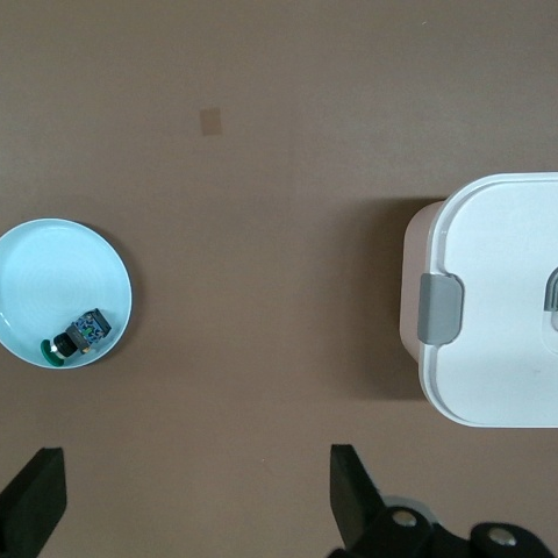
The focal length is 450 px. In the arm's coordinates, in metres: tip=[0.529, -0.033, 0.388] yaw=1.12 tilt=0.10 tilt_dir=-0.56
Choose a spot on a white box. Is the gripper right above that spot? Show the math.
White box: at (516, 292)
Spot straight below the gripper: (224, 275)
Offset right in the picture ≈ 0.267 m
Offset up in the picture ≈ 0.006 m (measured parallel to the ground, though from here the point appears below the landing spot)
Picture right, in the arm's axes = (cos(yaw), sin(yaw)) = (cos(1.12), sin(1.12)) = (0.436, 0.900)
Picture up, in the arm's axes = (-sin(yaw), cos(yaw)) = (-0.900, 0.436)
Move = offset right * picture right + offset up * picture up = 0.267 * (0.436, 0.900) + 0.006 * (-0.900, 0.436) = (0.111, 0.243) m
Target = tip + move = (0.529, -0.033) + (0.111, 0.243) = (0.640, 0.210) m
Distance to move = sqrt(0.111^2 + 0.243^2) = 0.267 m
Lined up (within 0.02 m)? 0.267 >= 0.02, so no
